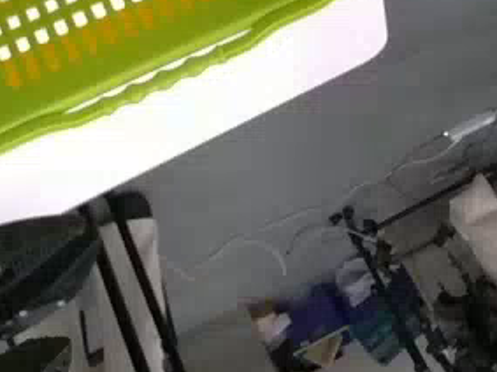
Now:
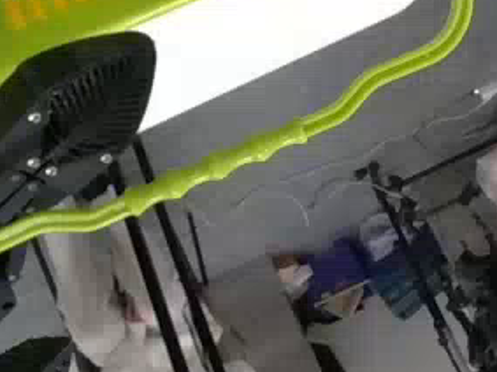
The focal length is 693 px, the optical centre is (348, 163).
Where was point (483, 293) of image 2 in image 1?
[463, 334]
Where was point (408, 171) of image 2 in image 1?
[382, 214]
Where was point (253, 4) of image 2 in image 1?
hidden
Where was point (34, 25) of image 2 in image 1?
[29, 87]
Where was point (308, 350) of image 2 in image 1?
out of view
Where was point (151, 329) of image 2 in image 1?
out of view
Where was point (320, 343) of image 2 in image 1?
out of view
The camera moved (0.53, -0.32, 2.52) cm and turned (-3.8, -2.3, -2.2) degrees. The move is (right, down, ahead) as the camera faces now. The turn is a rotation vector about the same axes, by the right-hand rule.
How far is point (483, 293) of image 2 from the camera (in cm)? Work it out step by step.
In image 1: (463, 334)
Lens distortion: small
Without the rotation = (463, 334) rotated by (3.8, 2.3, 2.2) degrees = (484, 292)
Parallax in x = 484 - 483 = 1 px, too small to triangulate
Depth ≈ 307.2 cm
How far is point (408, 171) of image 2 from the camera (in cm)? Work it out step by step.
In image 1: (382, 214)
Lens distortion: small
Without the rotation = (382, 214) rotated by (3.8, 2.3, 2.2) degrees = (409, 170)
Parallax in x = 409 - 408 = 1 px, too small to triangulate
Depth ≈ 364.3 cm
